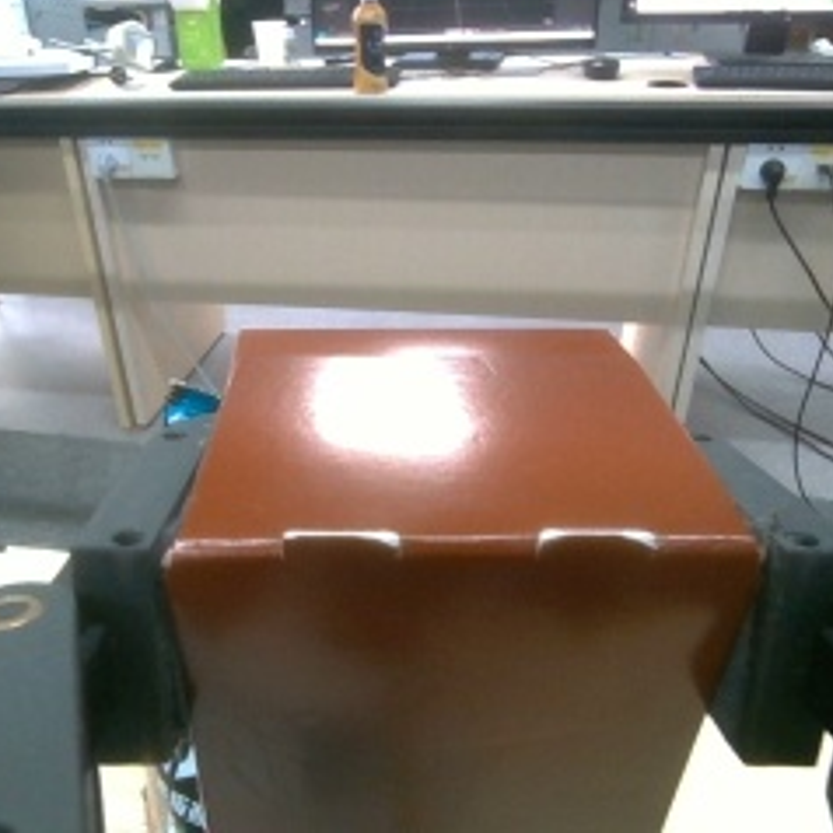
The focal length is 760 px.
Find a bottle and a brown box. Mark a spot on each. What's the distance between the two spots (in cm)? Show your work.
Bottle: at (376, 33), depth ~ 128.0 cm
Brown box: at (463, 561), depth ~ 6.8 cm
Difference in the image plane ~ 65.7 cm
Depth difference = 128.0 - 6.8 = 121.2 cm
Straight-line distance = sqrt(difference in the image plane**2 + depth difference**2) = sqrt(65.7**2 + 121.2**2) = 137.9 cm
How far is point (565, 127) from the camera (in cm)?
84.5
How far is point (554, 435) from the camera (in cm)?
8.3
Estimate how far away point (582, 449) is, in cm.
8.1
